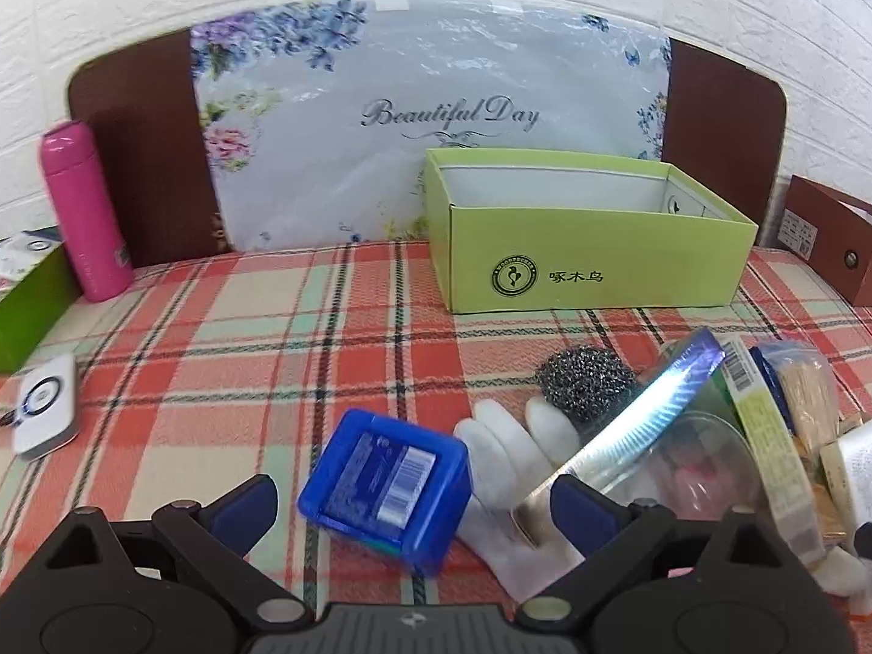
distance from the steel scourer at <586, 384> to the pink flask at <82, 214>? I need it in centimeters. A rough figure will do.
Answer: 47 centimeters
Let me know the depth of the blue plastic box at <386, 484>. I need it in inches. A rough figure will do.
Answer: 7 inches
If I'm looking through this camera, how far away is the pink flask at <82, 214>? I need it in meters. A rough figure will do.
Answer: 0.35 meters
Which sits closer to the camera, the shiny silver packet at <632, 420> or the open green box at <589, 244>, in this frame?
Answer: the shiny silver packet
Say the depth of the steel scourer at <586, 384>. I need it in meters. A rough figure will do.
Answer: 0.24 meters
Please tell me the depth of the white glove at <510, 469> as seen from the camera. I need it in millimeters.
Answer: 238 millimeters
